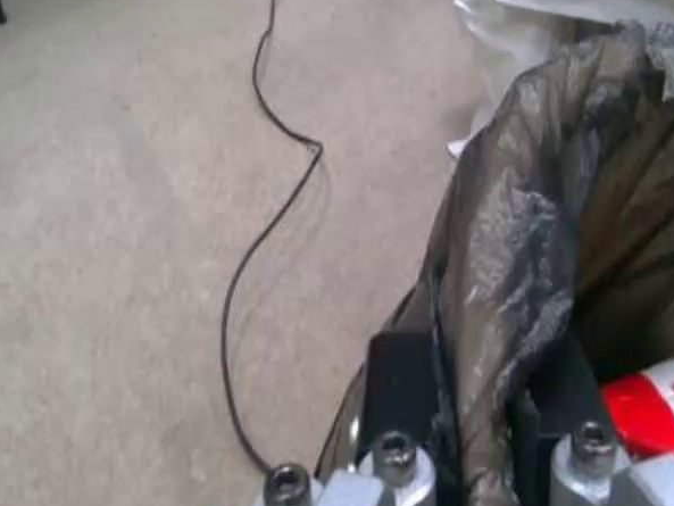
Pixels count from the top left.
sensor-to-spot at (213, 148) distance - 105 cm.
the spot at (101, 351) depth (from camera) - 79 cm.
depth at the spot at (618, 106) - 15 cm.
